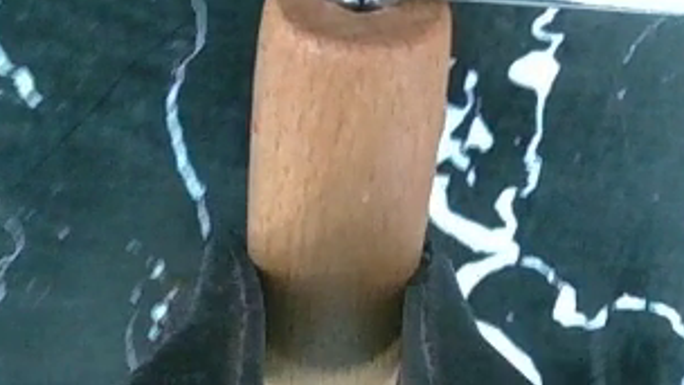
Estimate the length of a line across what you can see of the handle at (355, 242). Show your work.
Actual size: about 2.2 cm
Edges: (249, 231), (421, 249)
Size in pixels = sqrt((421 - 249)^2 + (249 - 231)^2) = 173 px
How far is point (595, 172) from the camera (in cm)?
15.9
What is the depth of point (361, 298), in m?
0.123
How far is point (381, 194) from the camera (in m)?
0.113
